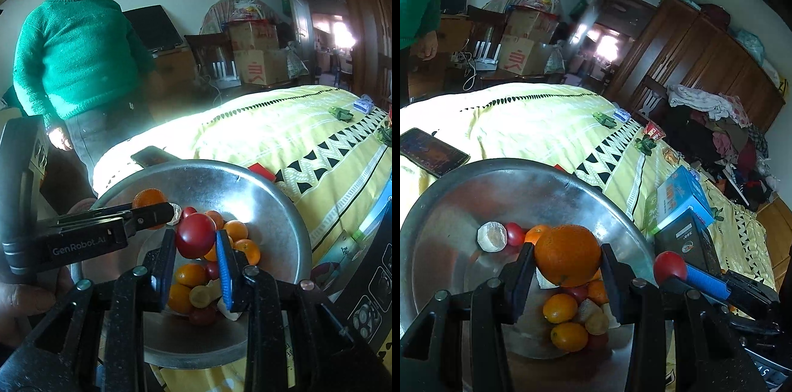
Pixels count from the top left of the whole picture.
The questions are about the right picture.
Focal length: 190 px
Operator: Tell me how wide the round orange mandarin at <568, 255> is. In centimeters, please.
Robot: My estimate is 3.8 centimeters.
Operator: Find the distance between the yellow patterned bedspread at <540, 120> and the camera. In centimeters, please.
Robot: The depth is 50.3 centimeters.
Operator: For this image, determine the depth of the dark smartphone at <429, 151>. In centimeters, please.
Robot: That's 23.8 centimeters.
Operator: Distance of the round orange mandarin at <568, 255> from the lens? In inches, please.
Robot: Roughly 3.8 inches.
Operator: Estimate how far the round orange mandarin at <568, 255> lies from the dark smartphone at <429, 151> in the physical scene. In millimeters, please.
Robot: My estimate is 296 millimeters.
